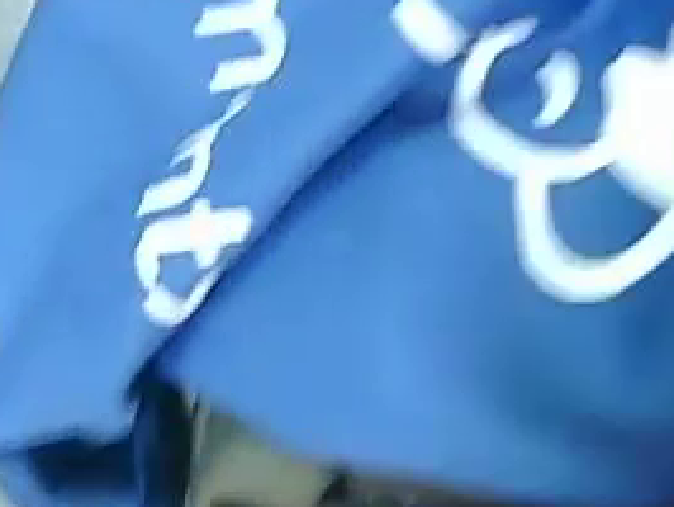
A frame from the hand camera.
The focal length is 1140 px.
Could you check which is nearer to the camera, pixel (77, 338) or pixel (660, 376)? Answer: Pixel (660, 376)
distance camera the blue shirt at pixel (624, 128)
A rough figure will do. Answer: 0.14 m
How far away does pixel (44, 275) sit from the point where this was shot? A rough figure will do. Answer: 0.19 m
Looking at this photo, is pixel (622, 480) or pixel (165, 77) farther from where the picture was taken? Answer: Pixel (165, 77)
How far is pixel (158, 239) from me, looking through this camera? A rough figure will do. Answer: 0.17 m
